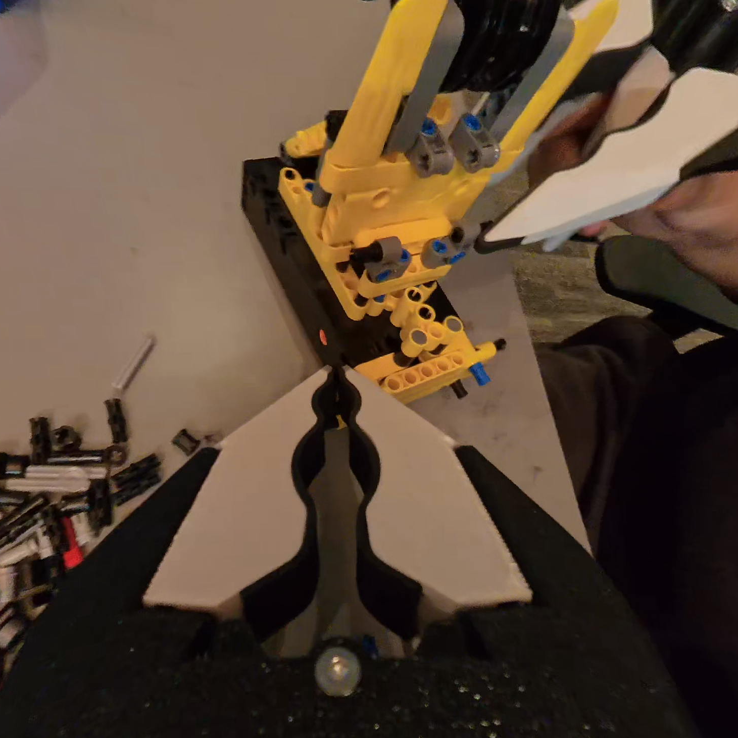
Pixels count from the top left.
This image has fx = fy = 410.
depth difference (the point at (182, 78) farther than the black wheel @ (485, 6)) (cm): 12.6
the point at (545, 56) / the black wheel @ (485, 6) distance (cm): 2.5
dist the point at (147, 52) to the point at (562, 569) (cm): 28.5
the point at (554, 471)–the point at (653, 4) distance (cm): 18.5
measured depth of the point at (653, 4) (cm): 17.2
